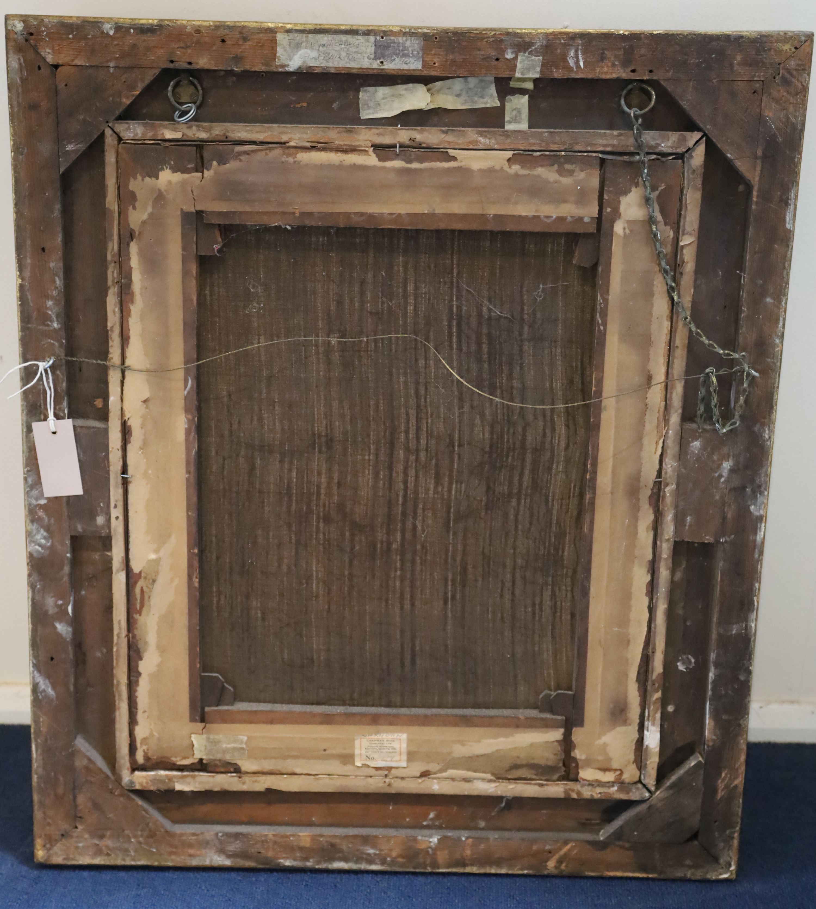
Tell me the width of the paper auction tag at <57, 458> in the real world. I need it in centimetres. 3.7 cm
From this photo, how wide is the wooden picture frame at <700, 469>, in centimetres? 69.4 cm
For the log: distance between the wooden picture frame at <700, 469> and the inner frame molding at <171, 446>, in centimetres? 49.6 cm
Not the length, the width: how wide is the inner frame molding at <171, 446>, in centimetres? 52.7 cm
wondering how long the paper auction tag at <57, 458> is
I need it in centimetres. 7.0 cm
